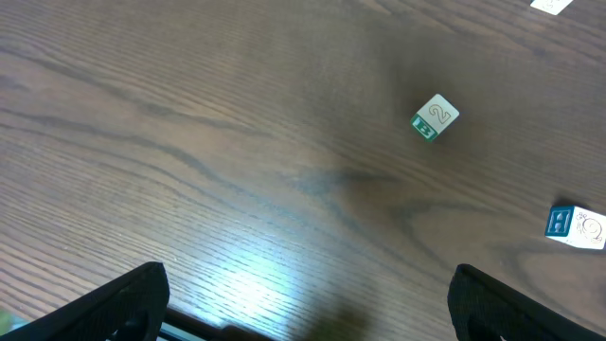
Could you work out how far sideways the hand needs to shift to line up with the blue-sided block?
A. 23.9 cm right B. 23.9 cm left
A
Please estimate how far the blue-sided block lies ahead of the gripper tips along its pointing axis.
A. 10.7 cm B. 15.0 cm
B
